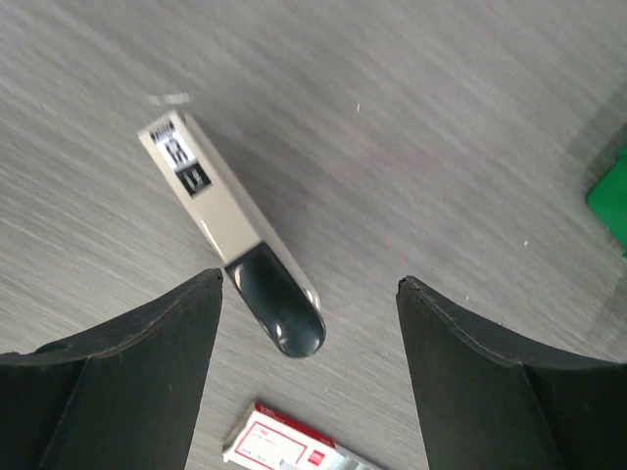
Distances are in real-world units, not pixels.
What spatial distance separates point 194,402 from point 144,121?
0.170 meters

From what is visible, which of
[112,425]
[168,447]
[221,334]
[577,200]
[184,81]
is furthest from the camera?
[577,200]

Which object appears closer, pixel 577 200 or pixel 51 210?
pixel 51 210

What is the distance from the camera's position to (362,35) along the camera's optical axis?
0.235m

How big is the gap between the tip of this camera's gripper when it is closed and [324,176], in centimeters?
11.1

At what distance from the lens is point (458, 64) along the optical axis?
24.7cm

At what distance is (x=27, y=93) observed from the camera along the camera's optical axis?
21.2 cm

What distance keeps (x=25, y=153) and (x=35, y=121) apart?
0.061 feet

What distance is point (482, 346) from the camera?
0.078 m

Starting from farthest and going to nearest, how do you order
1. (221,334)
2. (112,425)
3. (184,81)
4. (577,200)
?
(577,200), (221,334), (184,81), (112,425)

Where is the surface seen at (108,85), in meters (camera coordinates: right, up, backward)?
(-0.118, 0.085, -0.217)

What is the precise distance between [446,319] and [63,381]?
0.080 m

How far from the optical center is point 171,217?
0.769ft

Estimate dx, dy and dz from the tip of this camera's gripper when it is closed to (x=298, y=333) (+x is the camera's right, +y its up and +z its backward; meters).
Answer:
(-0.006, -0.032, -0.045)

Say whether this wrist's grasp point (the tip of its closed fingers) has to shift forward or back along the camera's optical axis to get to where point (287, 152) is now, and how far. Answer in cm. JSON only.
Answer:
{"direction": "forward", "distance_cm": 8.9}

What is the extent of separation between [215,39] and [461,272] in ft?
0.723

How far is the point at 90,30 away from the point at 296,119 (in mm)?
124

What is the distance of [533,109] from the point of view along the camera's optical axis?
260 mm

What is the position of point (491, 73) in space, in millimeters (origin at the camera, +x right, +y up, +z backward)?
(116, 106, -251)

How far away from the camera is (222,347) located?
253 millimetres

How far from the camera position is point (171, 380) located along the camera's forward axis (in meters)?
0.099

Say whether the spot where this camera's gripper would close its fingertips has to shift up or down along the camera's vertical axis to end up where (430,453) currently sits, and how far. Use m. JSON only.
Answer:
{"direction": "down", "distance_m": 0.044}

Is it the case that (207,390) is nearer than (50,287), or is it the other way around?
(50,287)

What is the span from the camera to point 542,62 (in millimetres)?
255

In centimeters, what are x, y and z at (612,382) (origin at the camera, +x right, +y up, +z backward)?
(3.6, -1.8, -4.6)

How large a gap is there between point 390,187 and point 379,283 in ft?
0.215

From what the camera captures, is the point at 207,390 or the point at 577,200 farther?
the point at 577,200
